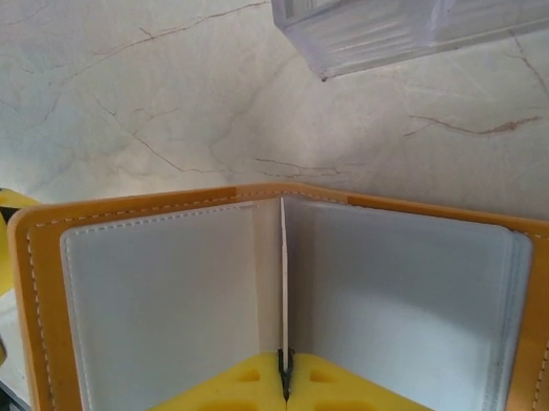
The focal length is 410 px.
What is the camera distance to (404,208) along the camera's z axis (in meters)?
0.111

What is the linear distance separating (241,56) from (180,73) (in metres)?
0.029

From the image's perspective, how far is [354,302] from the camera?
0.374 ft

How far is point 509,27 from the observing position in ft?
0.309

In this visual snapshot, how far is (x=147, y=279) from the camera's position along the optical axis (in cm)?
10.1

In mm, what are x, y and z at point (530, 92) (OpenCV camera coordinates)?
(59, -26, 94)

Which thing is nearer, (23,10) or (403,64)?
(403,64)

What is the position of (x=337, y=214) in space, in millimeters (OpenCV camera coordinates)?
(18, 3, 114)

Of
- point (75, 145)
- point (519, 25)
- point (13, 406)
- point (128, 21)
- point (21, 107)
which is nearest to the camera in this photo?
point (519, 25)

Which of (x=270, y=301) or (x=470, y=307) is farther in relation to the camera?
(x=270, y=301)

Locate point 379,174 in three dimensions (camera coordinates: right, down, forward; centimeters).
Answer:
(3.0, -0.9, 11.8)

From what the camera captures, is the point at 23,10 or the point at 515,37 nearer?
the point at 515,37

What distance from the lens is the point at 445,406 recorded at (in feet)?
0.347

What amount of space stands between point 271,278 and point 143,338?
3.9 cm

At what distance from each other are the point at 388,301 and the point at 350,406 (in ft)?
0.148

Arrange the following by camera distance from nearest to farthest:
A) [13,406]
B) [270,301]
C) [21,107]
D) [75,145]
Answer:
[270,301] < [75,145] < [21,107] < [13,406]

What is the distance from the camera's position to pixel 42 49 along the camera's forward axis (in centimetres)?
20.0

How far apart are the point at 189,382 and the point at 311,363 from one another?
0.044m

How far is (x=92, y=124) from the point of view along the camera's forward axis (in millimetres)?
189

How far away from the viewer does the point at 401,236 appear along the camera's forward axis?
0.106 meters

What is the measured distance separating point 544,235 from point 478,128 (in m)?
0.030

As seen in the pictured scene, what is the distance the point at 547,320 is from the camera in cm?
9.3

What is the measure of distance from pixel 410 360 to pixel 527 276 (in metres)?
0.037
